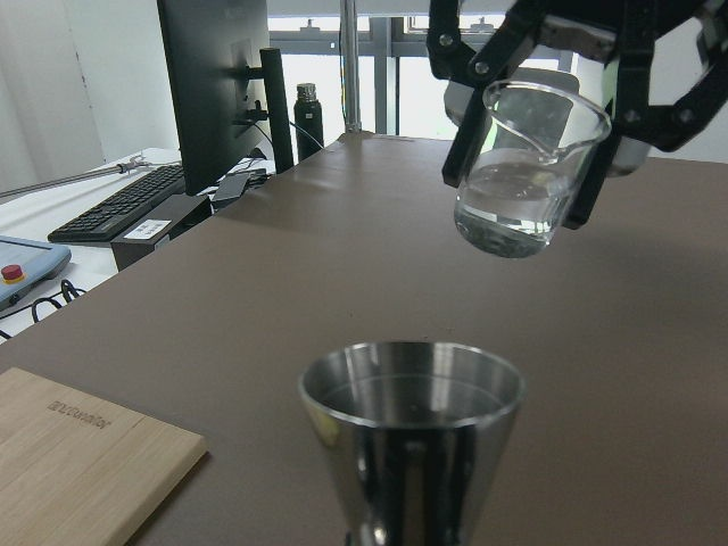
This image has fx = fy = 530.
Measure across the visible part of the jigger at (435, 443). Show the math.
Real size ≈ 4.7 cm
Edge pixels: (321, 443), (505, 443)
Size in the image = 505 - 321 = 184 px
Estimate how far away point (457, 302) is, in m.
0.646
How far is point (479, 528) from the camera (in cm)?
38.1
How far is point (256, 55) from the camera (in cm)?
113.3
